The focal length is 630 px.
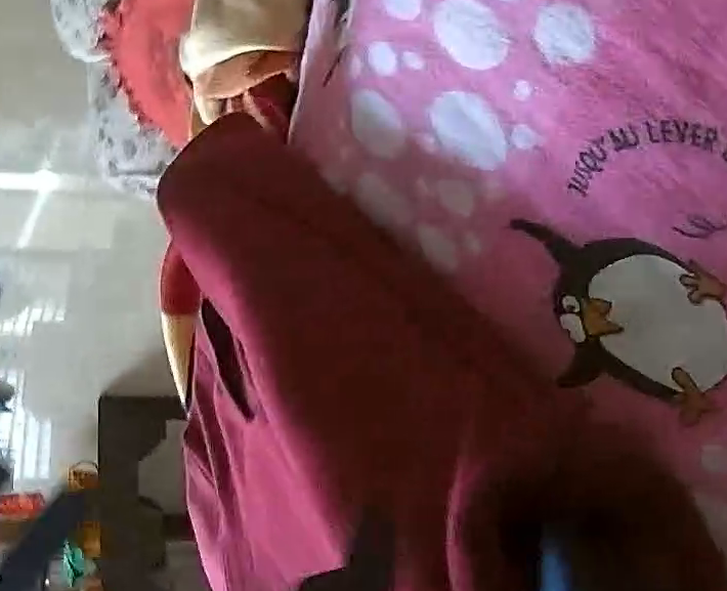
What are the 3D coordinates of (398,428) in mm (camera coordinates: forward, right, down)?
(146, 8, 31)

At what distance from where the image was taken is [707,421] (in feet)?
0.348

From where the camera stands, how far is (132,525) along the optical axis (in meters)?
1.535

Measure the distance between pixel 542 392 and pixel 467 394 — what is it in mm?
18

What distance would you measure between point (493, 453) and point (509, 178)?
0.064 meters

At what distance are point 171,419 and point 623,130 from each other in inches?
73.73

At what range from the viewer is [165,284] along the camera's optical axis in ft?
1.396

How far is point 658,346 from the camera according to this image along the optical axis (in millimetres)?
116

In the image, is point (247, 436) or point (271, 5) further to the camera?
point (247, 436)

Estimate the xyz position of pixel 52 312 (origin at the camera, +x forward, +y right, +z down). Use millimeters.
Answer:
(1541, -833, 27)

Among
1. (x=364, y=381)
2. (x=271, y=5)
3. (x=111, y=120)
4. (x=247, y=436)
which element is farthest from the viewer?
(x=111, y=120)

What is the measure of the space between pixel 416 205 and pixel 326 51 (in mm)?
92

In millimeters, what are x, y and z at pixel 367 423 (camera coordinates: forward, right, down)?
(148, 1, 30)

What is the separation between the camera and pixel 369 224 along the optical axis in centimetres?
19.6

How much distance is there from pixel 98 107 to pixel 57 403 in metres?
1.183

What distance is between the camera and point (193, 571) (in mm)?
2299

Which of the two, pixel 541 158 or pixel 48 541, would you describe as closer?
pixel 541 158

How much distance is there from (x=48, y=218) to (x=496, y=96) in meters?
1.431

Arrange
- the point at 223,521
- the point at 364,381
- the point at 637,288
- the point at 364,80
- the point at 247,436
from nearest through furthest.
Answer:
the point at 637,288 < the point at 364,381 < the point at 364,80 < the point at 247,436 < the point at 223,521

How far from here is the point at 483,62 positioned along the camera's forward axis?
0.139 meters

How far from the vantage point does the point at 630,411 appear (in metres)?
0.124

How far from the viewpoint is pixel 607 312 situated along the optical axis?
127 mm

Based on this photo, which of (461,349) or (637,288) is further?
(461,349)
